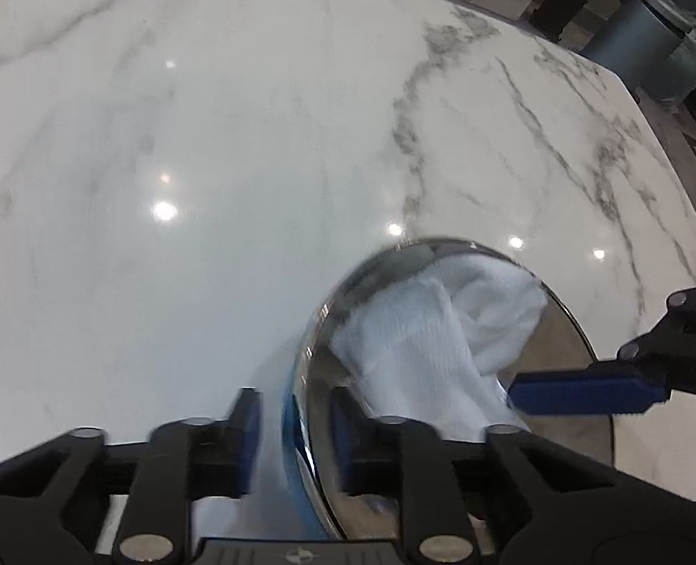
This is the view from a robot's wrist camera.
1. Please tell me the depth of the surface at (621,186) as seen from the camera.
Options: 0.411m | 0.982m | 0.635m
0.411m
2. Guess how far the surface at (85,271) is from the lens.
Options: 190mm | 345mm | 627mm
190mm
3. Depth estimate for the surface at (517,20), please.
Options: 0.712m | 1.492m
1.492m
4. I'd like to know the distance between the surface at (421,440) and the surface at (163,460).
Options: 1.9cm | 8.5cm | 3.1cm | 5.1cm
5.1cm
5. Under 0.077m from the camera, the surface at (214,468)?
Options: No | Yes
No
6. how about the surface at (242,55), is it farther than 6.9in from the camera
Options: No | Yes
Yes
